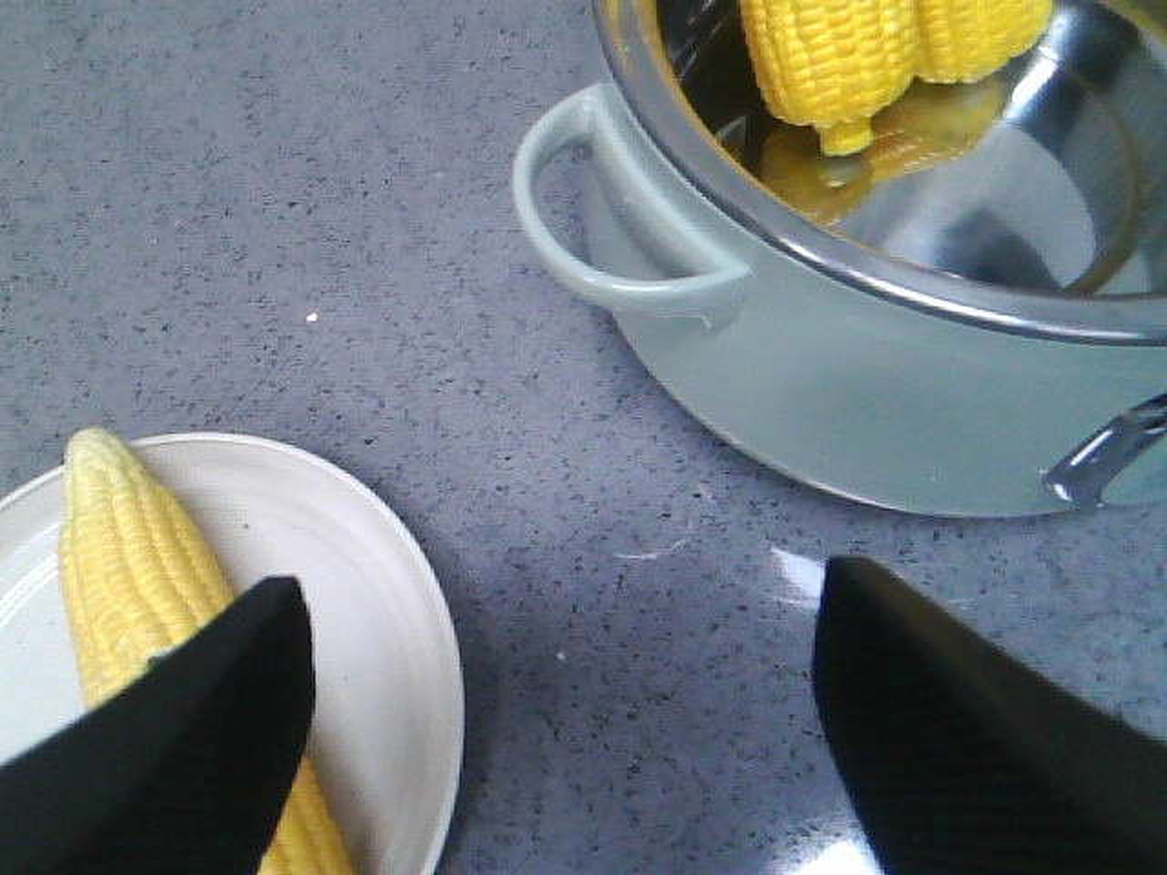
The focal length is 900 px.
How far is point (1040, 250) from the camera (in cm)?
33.0
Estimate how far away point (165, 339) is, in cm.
36.9
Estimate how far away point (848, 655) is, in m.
0.11
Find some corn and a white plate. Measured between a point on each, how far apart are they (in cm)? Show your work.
Corn: pixel (832, 62), depth ≈ 27.6 cm
White plate: pixel (278, 511), depth ≈ 32.2 cm
Difference in the image plane ≈ 23.1 cm
Depth difference = 32.2 - 27.6 = 4.6 cm
Distance = sqrt(difference in the image plane^2 + depth difference^2) = sqrt(23.1^2 + 4.6^2) = 23.6 cm
